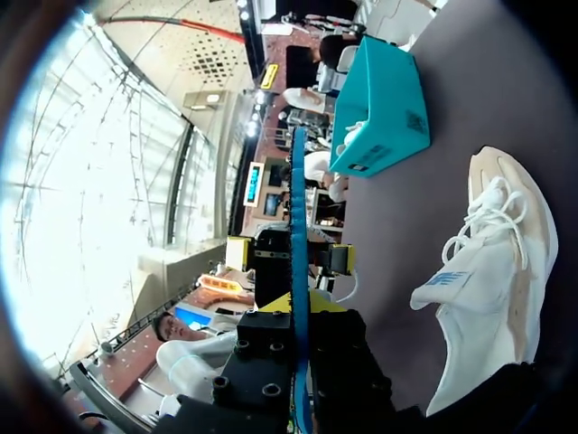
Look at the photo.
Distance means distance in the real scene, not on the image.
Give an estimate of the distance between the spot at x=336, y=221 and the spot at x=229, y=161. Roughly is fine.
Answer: 19 feet
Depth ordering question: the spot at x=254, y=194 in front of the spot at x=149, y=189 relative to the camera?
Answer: nope
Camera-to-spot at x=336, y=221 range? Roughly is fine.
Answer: The spot at x=336, y=221 sits about 10 feet away.
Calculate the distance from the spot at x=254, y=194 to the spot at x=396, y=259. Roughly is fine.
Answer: 24 feet or so.
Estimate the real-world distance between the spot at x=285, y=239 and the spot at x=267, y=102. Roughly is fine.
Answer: Estimated: 25 feet.
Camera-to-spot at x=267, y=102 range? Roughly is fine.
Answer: 20 feet.
